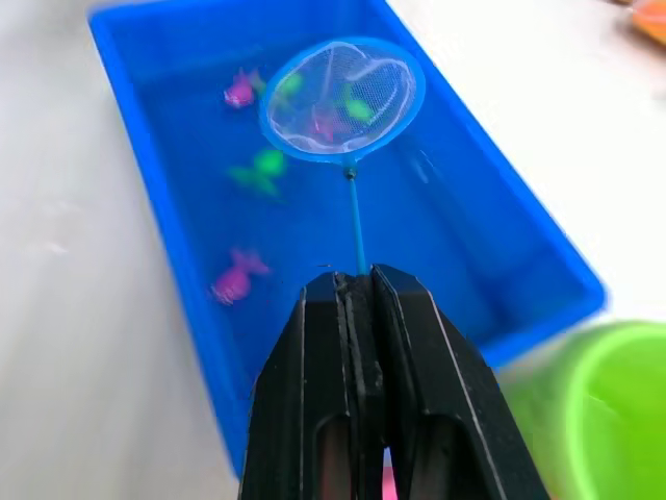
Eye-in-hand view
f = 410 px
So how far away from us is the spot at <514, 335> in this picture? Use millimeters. around 192 millimeters
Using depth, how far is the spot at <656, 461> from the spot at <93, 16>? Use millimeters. around 398 millimeters
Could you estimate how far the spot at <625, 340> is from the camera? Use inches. around 7 inches
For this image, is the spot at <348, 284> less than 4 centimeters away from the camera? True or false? false
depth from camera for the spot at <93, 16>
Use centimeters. around 25 centimeters
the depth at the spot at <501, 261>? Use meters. around 0.24 meters
